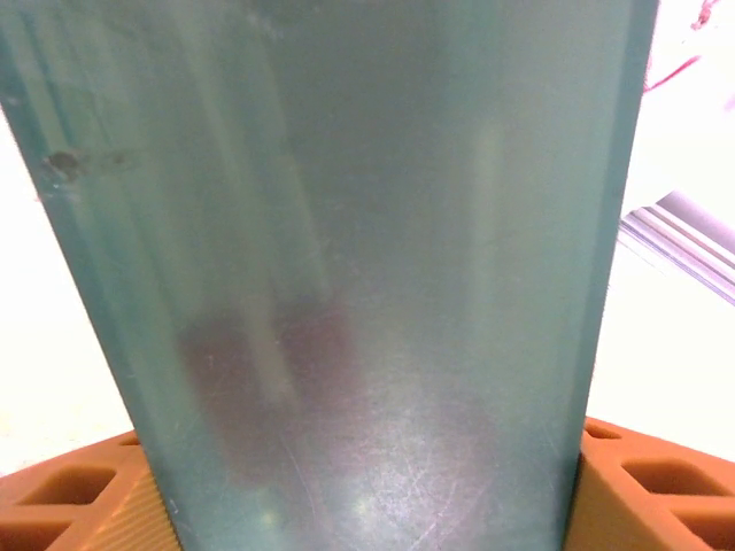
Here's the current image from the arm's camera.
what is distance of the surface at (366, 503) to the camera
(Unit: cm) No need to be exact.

Around 7 cm

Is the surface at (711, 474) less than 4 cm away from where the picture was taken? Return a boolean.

False

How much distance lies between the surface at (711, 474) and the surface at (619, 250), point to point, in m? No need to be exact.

Around 0.77 m

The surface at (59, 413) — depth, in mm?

Around 224 mm

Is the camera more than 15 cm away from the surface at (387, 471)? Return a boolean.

False

